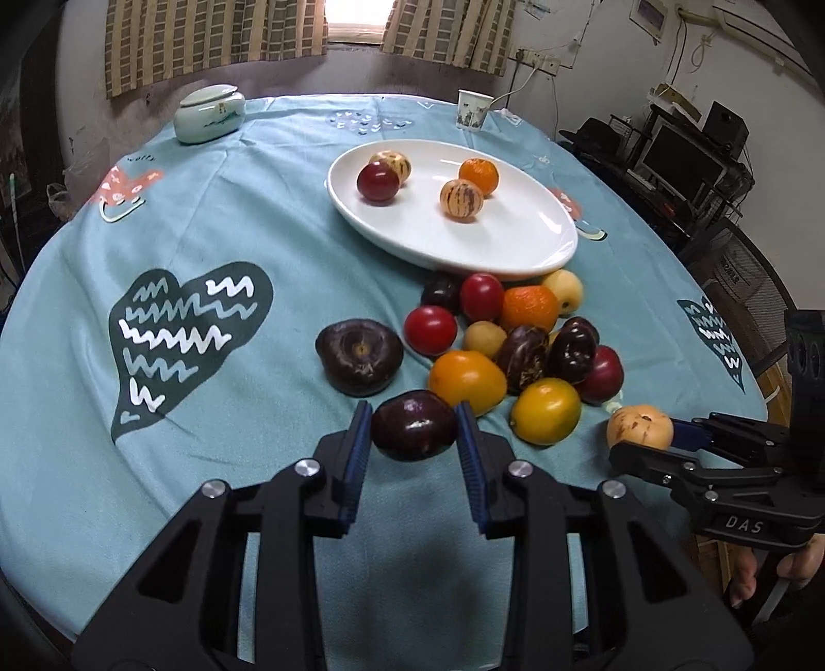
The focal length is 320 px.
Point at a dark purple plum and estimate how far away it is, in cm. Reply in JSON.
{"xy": [414, 425], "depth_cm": 11.1}
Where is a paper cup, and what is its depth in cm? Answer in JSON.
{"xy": [472, 109], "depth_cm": 51.1}
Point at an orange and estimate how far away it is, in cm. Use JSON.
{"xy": [480, 176], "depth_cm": 31.8}
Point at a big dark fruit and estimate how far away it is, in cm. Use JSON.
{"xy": [360, 356], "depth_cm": 17.0}
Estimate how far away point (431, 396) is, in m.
0.122
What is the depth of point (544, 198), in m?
0.333
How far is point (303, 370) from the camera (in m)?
0.178
